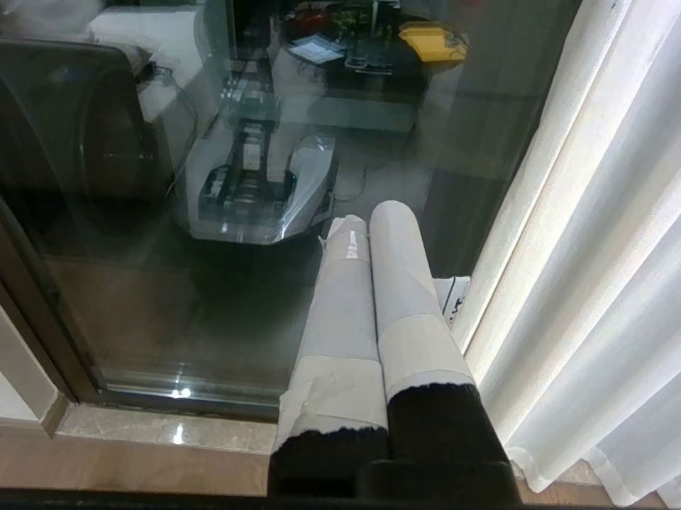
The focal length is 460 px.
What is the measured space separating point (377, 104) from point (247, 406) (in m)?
0.893

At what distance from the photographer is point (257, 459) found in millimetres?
1169

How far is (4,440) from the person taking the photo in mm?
1158

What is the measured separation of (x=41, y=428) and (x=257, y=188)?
92.7cm

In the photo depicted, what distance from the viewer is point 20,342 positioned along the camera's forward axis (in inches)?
40.27

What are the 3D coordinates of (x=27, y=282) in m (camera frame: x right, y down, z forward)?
(-0.629, 0.057, 0.895)

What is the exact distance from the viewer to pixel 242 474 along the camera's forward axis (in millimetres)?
1144

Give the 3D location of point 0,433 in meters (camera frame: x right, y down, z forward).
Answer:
(-0.892, 0.470, 1.162)

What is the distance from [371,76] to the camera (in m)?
0.615

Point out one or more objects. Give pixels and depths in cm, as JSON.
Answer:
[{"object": "stone threshold", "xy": [159, 429], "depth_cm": 120.5}]

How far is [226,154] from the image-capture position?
0.715 metres

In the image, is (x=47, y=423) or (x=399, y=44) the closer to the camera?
(x=399, y=44)

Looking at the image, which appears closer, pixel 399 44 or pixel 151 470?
pixel 399 44

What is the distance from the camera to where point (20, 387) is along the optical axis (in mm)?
1050

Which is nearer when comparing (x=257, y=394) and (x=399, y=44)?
(x=399, y=44)

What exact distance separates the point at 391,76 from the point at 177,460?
41.81 inches

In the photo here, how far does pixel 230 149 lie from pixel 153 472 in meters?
0.887

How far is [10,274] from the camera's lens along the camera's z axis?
2.873 feet
